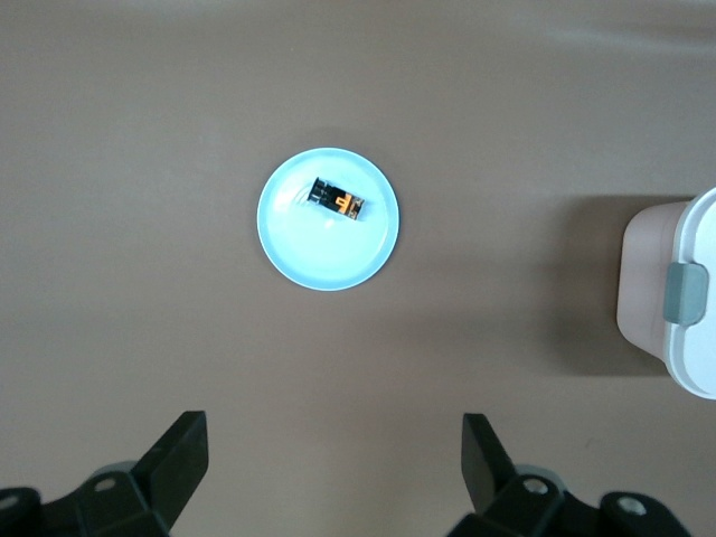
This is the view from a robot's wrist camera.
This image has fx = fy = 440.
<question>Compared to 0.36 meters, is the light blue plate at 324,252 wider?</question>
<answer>No</answer>
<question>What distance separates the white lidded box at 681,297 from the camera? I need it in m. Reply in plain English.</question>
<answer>The distance between the lens and the white lidded box at 681,297 is 0.451 meters.</answer>
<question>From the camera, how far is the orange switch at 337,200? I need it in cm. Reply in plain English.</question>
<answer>In this image, the depth of the orange switch at 337,200 is roughly 54.4 centimeters.</answer>
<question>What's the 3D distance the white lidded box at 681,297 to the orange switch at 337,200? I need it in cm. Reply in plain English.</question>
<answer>The white lidded box at 681,297 and the orange switch at 337,200 are 39.5 centimeters apart.</answer>
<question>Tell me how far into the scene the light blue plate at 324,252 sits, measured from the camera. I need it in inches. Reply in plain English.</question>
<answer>Measured from the camera, the light blue plate at 324,252 is 23.0 inches away.</answer>
